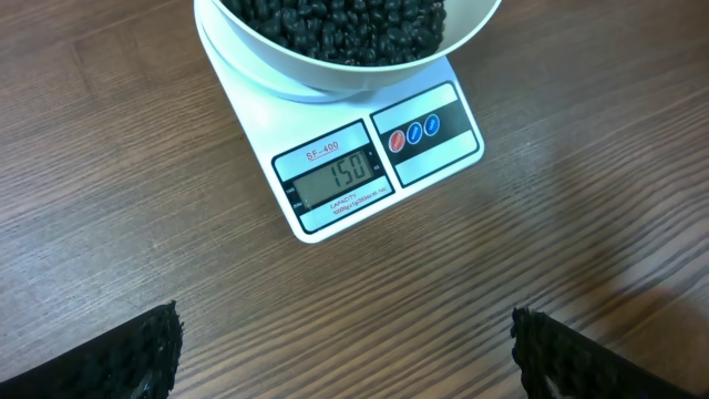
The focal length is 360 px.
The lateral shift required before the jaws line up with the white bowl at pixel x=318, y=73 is 1.8 cm to the left.
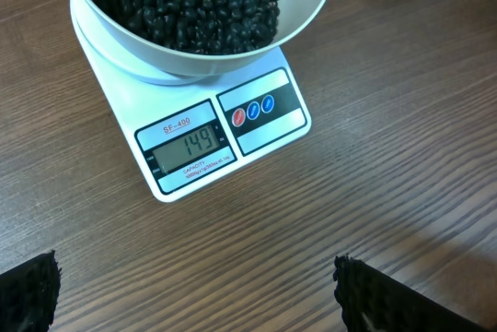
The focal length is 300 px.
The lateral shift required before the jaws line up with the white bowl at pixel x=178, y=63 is 1.5 cm to the left.
